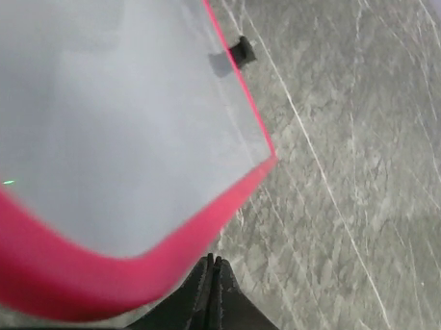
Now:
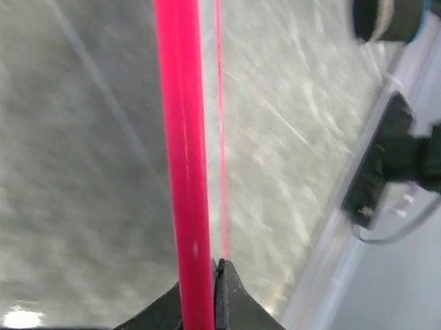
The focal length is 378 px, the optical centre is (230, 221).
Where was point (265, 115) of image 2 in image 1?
[409, 179]
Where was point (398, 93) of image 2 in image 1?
out of view
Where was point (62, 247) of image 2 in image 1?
[276, 266]
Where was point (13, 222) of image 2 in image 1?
[244, 234]
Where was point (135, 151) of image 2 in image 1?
[325, 190]
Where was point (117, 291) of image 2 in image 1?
[316, 321]
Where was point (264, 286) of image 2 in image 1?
out of view
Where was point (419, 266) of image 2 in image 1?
out of view
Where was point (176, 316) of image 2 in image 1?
on the gripper
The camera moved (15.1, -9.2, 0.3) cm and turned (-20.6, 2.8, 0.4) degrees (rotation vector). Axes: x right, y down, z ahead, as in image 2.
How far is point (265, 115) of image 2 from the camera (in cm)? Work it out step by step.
Same point in image 1: (409, 179)
Lens distortion: small
With the camera's turn undone = (409, 179) rotated by (20.6, -2.8, -0.4) degrees = (405, 30)
Parallax in x = 405 - 265 = 140 px
Pixels from centre = 405 - 230 = 175 px
Depth = (focal length * move right - pixels from centre * move ahead) / parallax = (378 * 15.1 - 175 * 0.3) / 140 = (5707.8 - 52.5) / 140 = 5655.3 / 140 = 40.4 cm
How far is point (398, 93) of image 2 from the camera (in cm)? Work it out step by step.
Same point in image 1: out of view, so can't triangulate
Depth by eye ~ 54.2 cm
